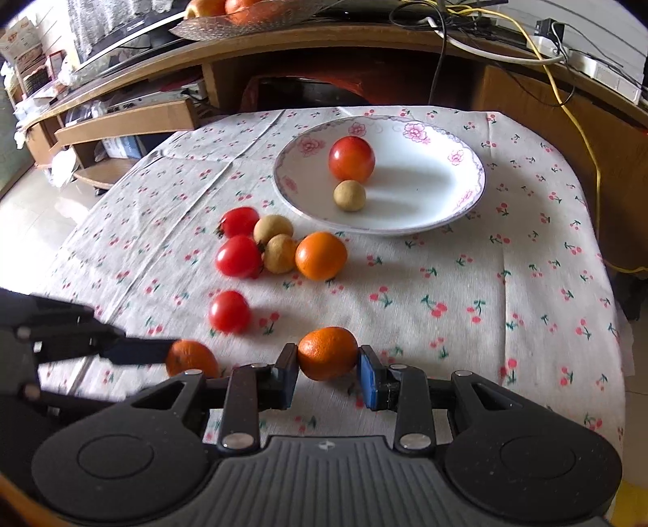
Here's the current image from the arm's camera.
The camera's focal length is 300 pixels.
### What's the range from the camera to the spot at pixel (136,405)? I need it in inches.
2.5 in

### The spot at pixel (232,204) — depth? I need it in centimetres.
27.5 cm

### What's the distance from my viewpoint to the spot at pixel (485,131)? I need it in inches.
11.4 in

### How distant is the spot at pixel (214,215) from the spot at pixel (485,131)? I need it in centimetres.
31.7 cm

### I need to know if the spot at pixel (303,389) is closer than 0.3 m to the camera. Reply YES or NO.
YES

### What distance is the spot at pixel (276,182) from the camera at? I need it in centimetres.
23.1 cm

